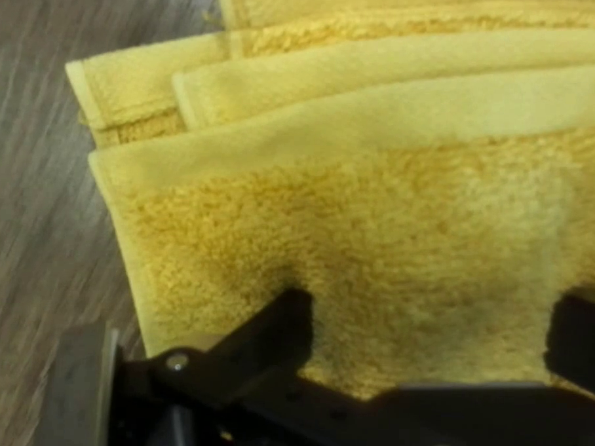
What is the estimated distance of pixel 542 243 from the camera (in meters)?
0.123

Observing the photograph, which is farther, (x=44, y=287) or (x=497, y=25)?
(x=44, y=287)

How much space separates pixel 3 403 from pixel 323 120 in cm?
15.2

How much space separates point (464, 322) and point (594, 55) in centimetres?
7.6

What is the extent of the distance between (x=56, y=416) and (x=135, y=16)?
9.5cm

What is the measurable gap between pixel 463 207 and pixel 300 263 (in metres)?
0.047

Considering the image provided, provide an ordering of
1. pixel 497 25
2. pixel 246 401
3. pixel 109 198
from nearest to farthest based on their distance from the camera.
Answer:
1. pixel 246 401
2. pixel 497 25
3. pixel 109 198

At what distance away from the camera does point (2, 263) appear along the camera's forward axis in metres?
0.159

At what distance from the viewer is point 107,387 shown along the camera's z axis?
3.70 inches

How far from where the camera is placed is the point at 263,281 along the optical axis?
13.9cm

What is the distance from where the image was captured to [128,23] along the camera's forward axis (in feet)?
0.420

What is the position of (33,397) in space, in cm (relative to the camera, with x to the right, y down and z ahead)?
(-9.1, 6.1, 17.5)

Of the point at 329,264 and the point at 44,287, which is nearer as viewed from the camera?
the point at 329,264

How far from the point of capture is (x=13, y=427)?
0.595 feet

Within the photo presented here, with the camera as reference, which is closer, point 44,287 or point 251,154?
point 251,154

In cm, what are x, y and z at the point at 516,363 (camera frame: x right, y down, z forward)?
(6.5, 4.2, 13.8)

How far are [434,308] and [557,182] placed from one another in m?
0.046

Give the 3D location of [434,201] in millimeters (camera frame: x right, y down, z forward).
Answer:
(35, -6, 121)

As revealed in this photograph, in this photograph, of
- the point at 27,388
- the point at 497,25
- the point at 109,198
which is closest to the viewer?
the point at 497,25

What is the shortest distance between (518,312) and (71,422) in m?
0.111

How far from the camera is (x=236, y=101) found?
125 millimetres

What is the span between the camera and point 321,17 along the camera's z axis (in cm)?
11.9

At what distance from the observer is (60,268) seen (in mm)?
157
